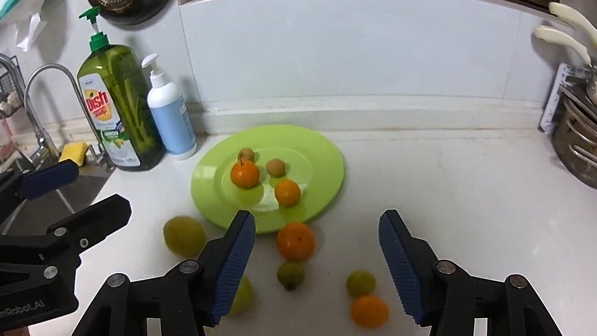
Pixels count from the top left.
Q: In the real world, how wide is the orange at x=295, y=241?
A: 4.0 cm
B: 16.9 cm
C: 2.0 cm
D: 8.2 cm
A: A: 4.0 cm
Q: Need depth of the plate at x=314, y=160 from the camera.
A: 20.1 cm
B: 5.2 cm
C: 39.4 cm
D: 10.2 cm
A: C: 39.4 cm
